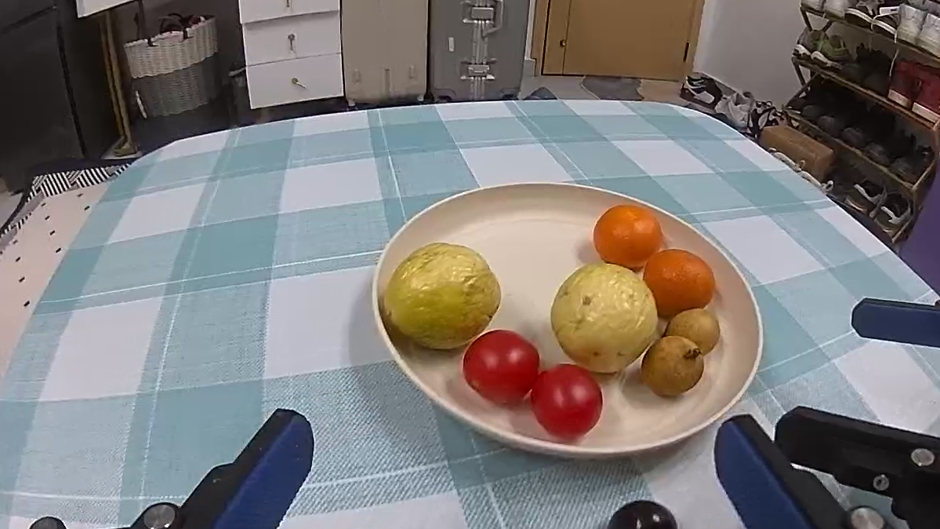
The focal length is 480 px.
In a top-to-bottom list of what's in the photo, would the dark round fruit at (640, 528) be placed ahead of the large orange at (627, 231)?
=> no
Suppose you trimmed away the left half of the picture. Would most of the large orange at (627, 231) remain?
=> yes
